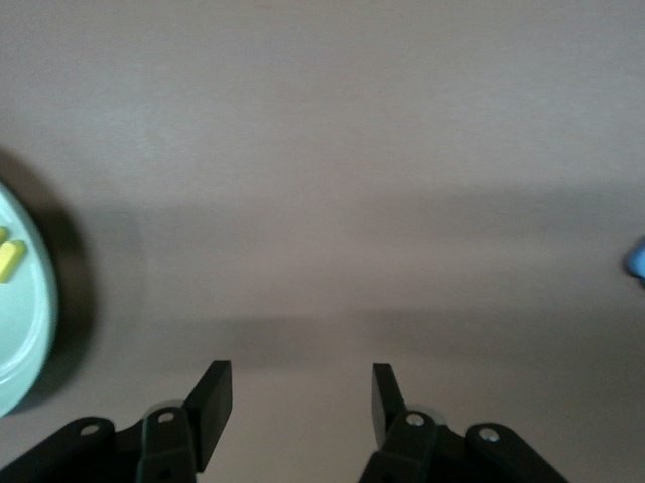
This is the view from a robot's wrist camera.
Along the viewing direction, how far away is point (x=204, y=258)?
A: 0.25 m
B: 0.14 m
A
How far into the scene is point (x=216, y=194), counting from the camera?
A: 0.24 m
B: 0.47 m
A
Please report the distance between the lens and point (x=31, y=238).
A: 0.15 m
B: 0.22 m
B
